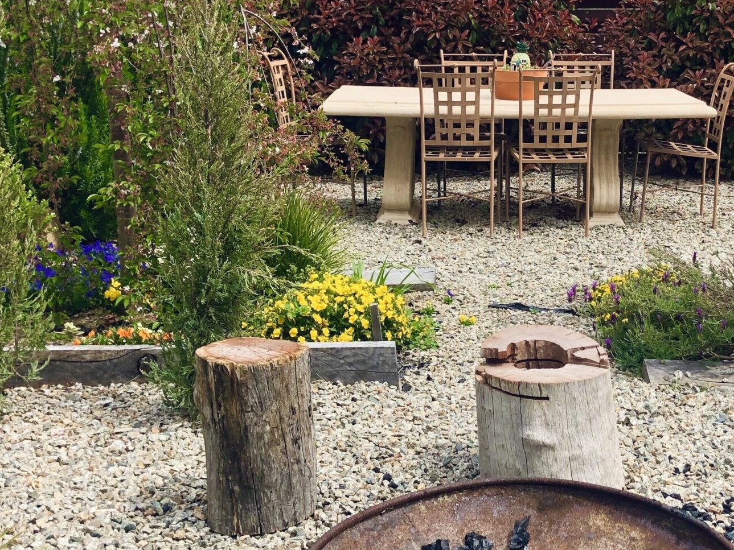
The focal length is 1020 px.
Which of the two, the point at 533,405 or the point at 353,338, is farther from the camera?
the point at 353,338

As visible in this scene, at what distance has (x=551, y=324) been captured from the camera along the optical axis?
5133 mm

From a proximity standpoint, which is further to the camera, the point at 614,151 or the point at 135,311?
the point at 614,151

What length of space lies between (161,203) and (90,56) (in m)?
0.71

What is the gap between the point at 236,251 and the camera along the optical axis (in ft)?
12.3

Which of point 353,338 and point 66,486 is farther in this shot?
point 353,338

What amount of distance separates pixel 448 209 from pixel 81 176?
3.31 metres

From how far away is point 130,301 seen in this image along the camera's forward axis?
5.02 m

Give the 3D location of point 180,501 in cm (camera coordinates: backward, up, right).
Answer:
(-333, -71, -58)

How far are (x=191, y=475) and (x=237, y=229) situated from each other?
869 millimetres

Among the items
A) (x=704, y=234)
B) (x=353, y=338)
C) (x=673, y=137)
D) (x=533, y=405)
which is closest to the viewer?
(x=533, y=405)

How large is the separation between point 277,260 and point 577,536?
3.16 m

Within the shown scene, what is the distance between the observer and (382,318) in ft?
15.1

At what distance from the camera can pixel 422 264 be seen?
6455 mm

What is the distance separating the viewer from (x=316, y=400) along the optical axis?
4142 millimetres

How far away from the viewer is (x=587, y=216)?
7145mm

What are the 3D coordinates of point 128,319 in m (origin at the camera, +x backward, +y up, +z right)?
(-4.99, -0.21, -1.10)

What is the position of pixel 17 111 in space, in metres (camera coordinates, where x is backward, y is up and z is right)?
(-5.44, 0.83, -1.74)

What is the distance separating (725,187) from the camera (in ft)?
28.4

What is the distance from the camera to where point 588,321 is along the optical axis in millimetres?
5100

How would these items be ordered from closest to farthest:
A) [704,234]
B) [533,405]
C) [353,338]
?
[533,405] → [353,338] → [704,234]

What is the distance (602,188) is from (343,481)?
461cm

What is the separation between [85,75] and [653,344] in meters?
3.38
